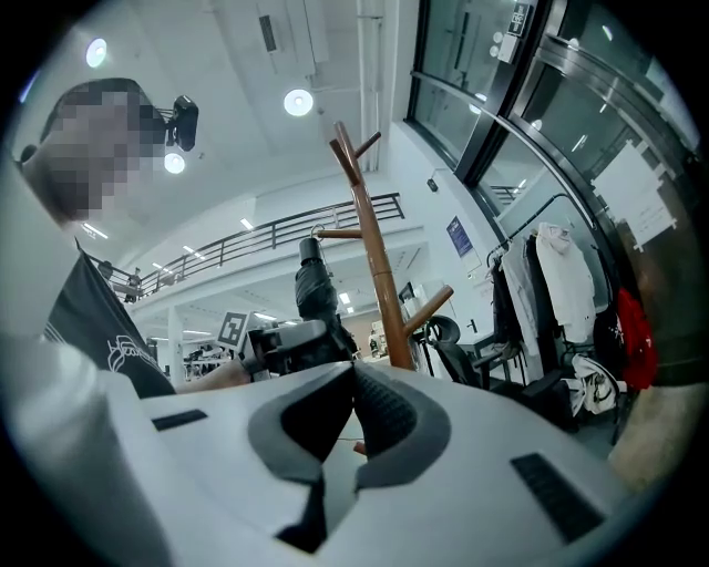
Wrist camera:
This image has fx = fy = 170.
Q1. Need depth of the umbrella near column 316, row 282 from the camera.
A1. 0.257 meters or so.

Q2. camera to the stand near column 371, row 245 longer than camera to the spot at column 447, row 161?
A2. Nope

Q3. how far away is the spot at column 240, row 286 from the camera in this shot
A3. 2.524 meters or so.

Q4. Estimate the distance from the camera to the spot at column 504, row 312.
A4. The spot at column 504, row 312 sits about 1.020 meters away.

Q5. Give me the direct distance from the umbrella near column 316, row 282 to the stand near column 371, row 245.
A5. Looks like 0.105 meters.

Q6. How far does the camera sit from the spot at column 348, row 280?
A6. The depth is 3.890 meters.

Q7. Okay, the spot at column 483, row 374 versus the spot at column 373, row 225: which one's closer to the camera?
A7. The spot at column 373, row 225 is closer to the camera.

